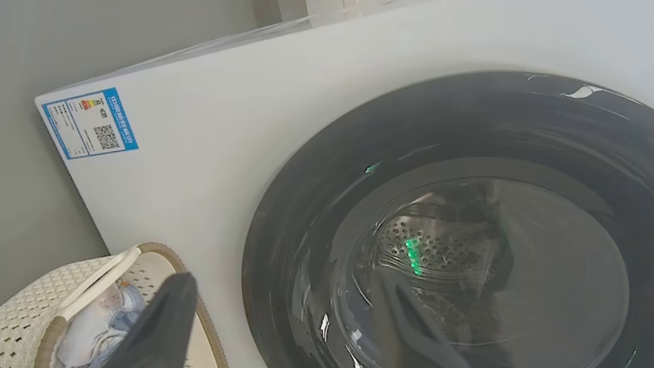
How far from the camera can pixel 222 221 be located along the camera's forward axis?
484 mm

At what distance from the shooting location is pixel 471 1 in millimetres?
352

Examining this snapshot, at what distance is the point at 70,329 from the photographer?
419 mm

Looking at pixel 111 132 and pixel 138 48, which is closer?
pixel 111 132

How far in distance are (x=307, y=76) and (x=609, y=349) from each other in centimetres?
41.2

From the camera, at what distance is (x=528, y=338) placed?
504 mm

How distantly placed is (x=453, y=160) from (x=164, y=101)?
284 millimetres

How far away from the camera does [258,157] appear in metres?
0.44

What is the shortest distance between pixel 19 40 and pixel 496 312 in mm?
631

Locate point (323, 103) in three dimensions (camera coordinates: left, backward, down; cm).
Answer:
(0.5, -40.5, -7.2)

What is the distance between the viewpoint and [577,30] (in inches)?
13.80

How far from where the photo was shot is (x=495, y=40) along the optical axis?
360mm

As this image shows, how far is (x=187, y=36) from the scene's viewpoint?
80.4 cm

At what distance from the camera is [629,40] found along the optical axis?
1.143ft

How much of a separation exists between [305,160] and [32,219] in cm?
32.9

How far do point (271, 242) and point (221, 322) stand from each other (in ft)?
0.62

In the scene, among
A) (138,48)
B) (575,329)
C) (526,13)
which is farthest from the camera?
(138,48)

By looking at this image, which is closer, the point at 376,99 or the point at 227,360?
the point at 376,99

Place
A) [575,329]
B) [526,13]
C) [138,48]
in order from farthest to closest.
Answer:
[138,48], [575,329], [526,13]

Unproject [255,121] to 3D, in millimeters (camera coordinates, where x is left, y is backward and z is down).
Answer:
(71, -425, -60)

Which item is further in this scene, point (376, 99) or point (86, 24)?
point (86, 24)

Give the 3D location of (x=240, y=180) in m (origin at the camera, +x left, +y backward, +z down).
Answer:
(0.092, -0.456, -0.002)

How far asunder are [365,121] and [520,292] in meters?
0.28
